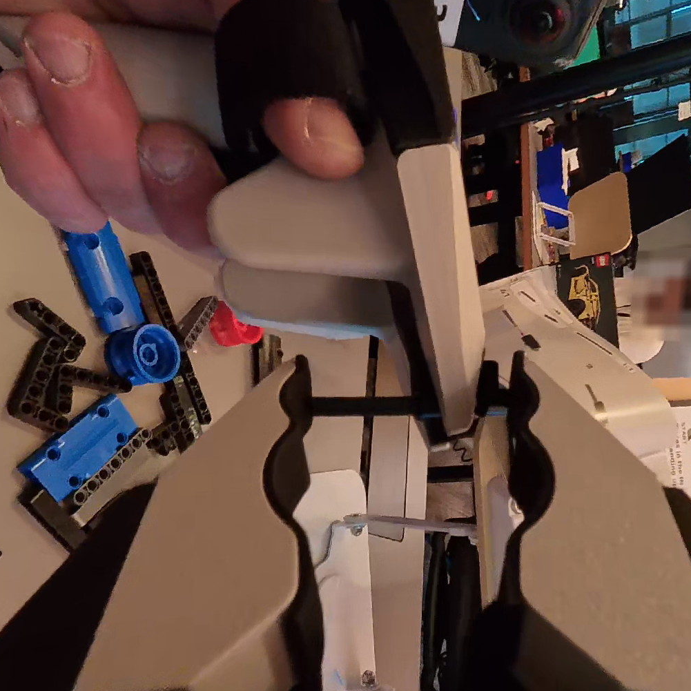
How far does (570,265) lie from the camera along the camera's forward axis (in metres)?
1.97

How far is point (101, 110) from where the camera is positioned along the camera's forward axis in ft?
0.50

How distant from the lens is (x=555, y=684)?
62 mm

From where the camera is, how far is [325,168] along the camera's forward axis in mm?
134

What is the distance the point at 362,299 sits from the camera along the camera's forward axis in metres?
0.16

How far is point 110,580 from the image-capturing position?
0.07 metres

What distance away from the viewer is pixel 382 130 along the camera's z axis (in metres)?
0.14

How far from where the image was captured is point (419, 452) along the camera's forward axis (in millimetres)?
664

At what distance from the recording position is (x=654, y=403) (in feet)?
1.14
